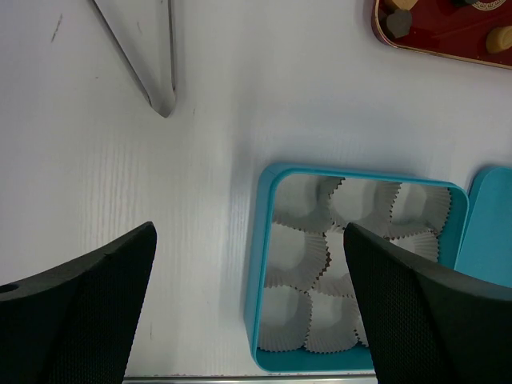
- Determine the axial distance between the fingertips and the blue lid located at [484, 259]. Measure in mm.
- The blue lid located at [484, 259]: 87 millimeters.
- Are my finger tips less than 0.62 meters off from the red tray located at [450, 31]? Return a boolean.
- true
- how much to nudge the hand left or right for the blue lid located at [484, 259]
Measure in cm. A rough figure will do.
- 27 centimeters to the right, roughly.
